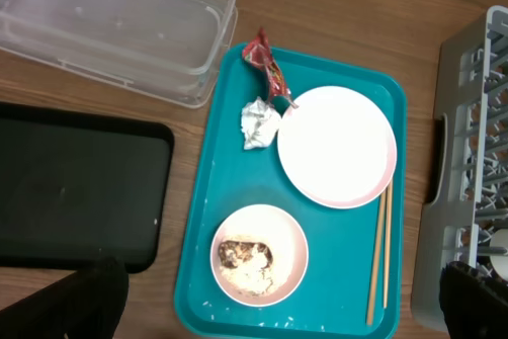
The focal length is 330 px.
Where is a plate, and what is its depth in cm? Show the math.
Position in the image: (337, 146)
Edge pixels: (336, 86), (336, 207)
Apparent size = 207 - 86 = 121 px
Real size ~ 18.5 cm
Depth = focal length * real size / apparent size = 330 * 18.5 / 121 = 50.5 cm
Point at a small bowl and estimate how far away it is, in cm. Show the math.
Position in the image: (262, 222)
Edge pixels: (259, 204), (259, 306)
Apparent size = 306 - 204 = 102 px
Real size ~ 12.5 cm
Depth = focal length * real size / apparent size = 330 * 12.5 / 102 = 40.4 cm
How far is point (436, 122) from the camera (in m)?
0.561
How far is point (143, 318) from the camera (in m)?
0.399
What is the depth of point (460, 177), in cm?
46.4
